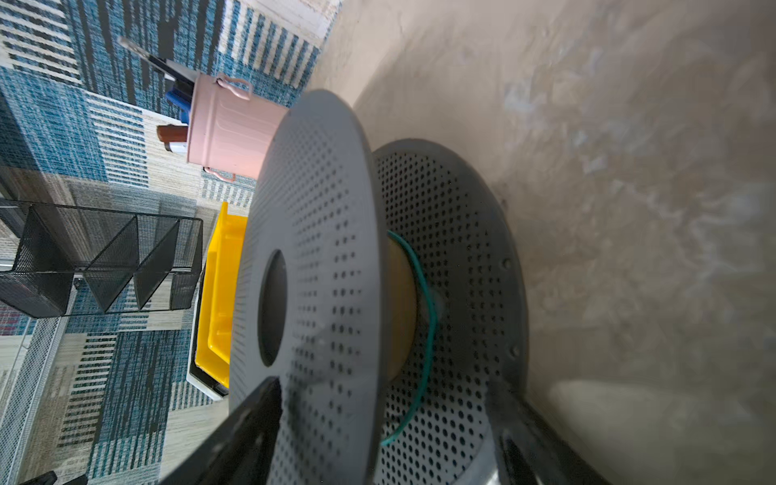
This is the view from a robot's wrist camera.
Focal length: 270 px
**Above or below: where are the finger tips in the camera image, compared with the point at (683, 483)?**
above

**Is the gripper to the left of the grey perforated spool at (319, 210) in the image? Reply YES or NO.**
NO

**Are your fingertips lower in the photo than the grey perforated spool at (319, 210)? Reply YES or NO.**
YES

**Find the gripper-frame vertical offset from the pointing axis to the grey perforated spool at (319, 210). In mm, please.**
52 mm up

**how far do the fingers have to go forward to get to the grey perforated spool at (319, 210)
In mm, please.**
31 mm

